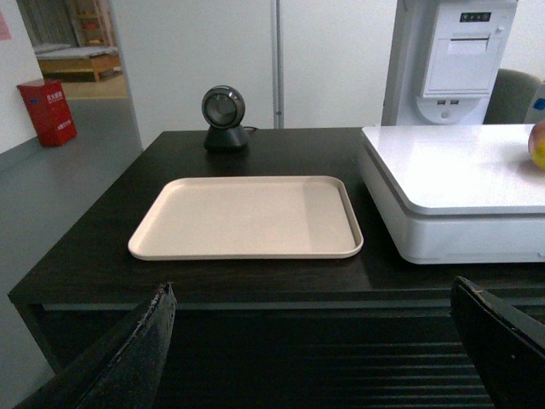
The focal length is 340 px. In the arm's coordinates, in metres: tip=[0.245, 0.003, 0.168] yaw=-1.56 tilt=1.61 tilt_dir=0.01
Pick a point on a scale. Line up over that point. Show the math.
Scale: pixel (489, 221)
Spot straight below the gripper: below the picture
Error right in the picture ~ 0.212 m
Error up in the picture ~ 0.233 m
Picture right, in the arm's axes = (cos(yaw), sin(yaw)) = (cos(-1.56), sin(-1.56)) = (0.011, -1.000)
Picture up, in the arm's axes = (-sin(yaw), cos(yaw)) = (1.000, 0.011)
Move = error right * picture right + error up * picture up = 0.212 * (0.011, -1.000) + 0.233 * (1.000, 0.011) = (0.235, -0.209) m
Target = tip + move = (0.245, 0.003) + (0.235, -0.209) = (0.480, -0.206) m
Distance to move = sqrt(0.235**2 + (-0.209)**2) = 0.314 m
Lined up to begin with (within 0.02 m)? 0.314 >= 0.02, so no
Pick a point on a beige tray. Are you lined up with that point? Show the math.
Beige tray: pixel (269, 216)
Spot straight below the gripper: below the picture
Error right in the picture ~ -0.025 m
Error up in the picture ~ 0.365 m
Picture right, in the arm's axes = (cos(yaw), sin(yaw)) = (cos(-1.56), sin(-1.56)) = (0.011, -1.000)
Picture up, in the arm's axes = (-sin(yaw), cos(yaw)) = (1.000, 0.011)
Move = error right * picture right + error up * picture up = -0.025 * (0.011, -1.000) + 0.365 * (1.000, 0.011) = (0.365, 0.029) m
Target = tip + move = (0.245, 0.003) + (0.365, 0.029) = (0.610, 0.032) m
Distance to move = sqrt(0.365**2 + 0.029**2) = 0.366 m
Lined up (within 0.02 m)? 0.366 >= 0.02, so no
